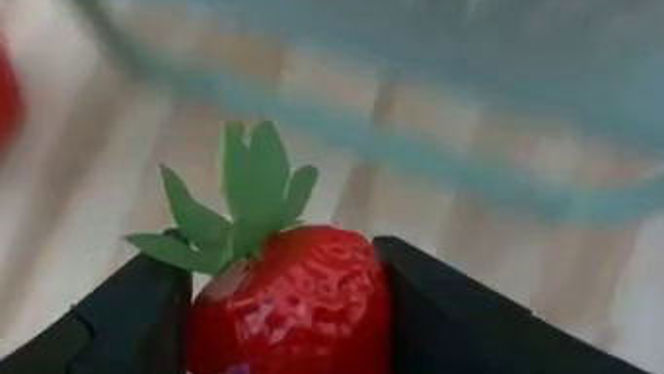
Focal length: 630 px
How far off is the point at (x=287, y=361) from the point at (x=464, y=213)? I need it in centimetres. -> Roughly 22.1 centimetres.
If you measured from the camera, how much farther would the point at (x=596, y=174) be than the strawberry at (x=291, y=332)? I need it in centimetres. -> Roughly 22.0 centimetres.
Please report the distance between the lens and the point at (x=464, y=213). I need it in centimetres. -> Roughly 30.0 centimetres.
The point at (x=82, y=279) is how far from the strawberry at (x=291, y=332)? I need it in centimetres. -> Roughly 21.6 centimetres.
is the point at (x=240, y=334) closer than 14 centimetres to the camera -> Yep.
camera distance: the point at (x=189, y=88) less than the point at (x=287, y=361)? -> Nope.
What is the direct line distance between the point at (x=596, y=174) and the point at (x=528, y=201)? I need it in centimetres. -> Roughly 3.4 centimetres.
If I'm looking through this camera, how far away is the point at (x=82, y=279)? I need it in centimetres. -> Roughly 27.5 centimetres.
